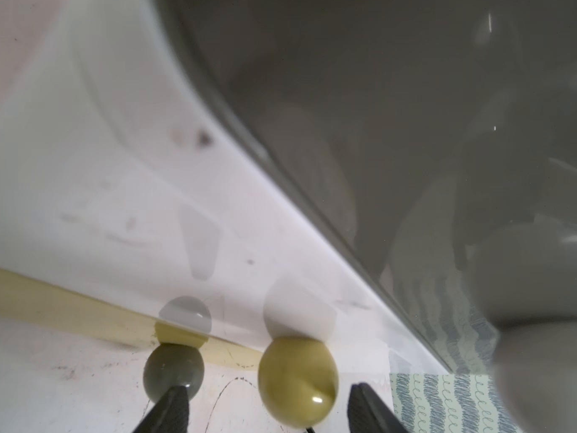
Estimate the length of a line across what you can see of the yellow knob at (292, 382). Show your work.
Physical span ≈ 2.8 cm
Opposite edges: (258, 382), (338, 382)
Span in pixels = 338 - 258 = 80 px
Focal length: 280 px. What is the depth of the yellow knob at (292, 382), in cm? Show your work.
Distance from the camera = focal length × physical span / span in pixels = 280 × 2.8 / 80 = 9.8 cm
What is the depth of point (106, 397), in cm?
14.4
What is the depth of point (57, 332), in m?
0.132
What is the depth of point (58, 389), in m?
0.128
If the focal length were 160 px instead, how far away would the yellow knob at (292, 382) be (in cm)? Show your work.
Distance from the camera = focal length × physical span / span in pixels = 160 × 2.8 / 80 = 5.6 cm
